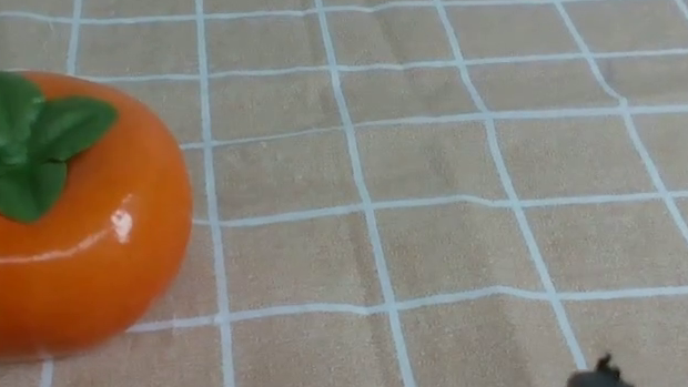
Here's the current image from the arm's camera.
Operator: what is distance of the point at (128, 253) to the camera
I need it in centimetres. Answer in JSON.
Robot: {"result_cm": 23.7}
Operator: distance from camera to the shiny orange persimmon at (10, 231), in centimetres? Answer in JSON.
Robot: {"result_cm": 22.7}
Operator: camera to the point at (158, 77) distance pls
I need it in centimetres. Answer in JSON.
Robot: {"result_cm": 35.9}
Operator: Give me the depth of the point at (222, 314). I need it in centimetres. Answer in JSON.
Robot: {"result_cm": 27.8}
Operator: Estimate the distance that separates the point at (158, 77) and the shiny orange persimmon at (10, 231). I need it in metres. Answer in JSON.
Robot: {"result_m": 0.141}
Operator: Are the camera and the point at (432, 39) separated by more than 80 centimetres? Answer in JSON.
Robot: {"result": false}
